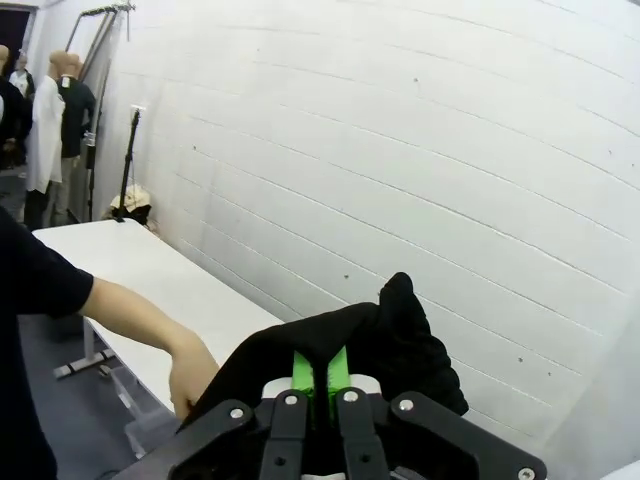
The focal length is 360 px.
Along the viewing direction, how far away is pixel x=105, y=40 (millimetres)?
2339mm
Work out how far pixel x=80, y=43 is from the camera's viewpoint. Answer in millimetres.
2454mm
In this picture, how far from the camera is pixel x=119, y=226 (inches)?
63in
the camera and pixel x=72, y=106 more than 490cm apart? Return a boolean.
False
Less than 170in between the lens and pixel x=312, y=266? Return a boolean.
True
